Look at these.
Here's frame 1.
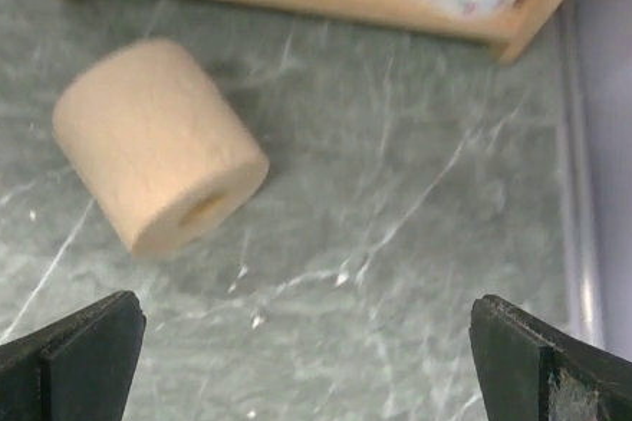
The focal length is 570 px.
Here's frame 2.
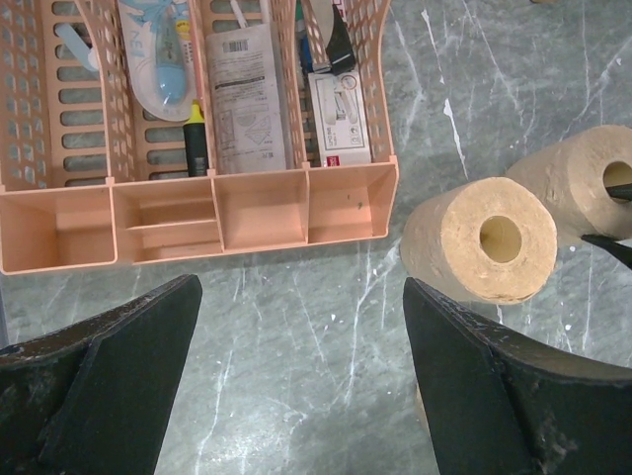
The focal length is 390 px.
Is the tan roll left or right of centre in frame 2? right
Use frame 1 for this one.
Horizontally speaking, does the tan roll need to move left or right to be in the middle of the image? right
